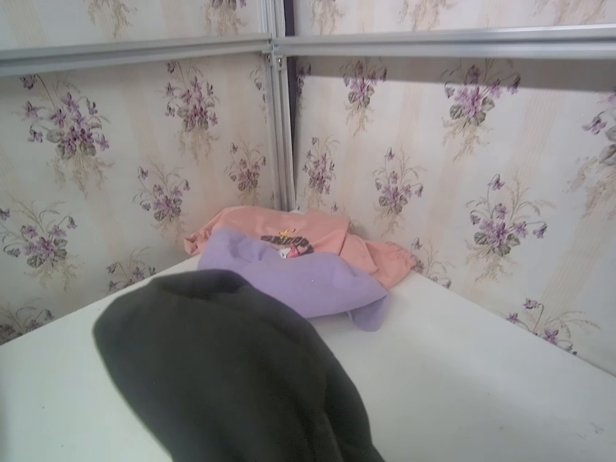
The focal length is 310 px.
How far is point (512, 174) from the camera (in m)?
0.49
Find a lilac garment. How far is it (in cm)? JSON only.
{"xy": [314, 281], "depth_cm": 49.5}
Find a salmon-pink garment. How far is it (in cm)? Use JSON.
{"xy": [299, 234], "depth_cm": 68.1}
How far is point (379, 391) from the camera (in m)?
0.43
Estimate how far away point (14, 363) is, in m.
0.49
